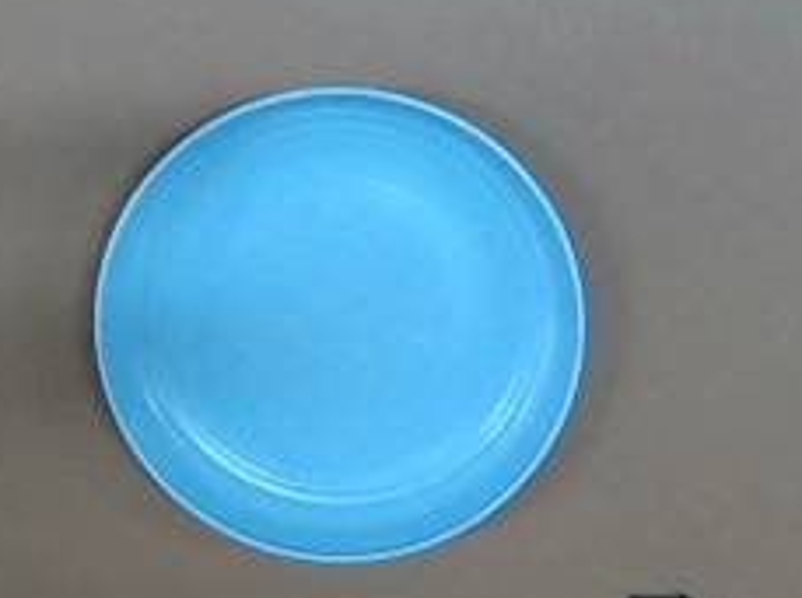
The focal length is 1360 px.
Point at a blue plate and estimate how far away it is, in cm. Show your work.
Position in the image: (337, 302)
Edges: (96, 325), (583, 325)
Size in pixels = 583 - 96 = 487 px
Physical size ≈ 19.6 cm
Depth = focal length × physical size / size in pixels = 1360 × 19.6 / 487 = 54.7 cm
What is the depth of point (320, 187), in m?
0.557
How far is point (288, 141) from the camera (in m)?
0.552
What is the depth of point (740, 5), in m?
0.545
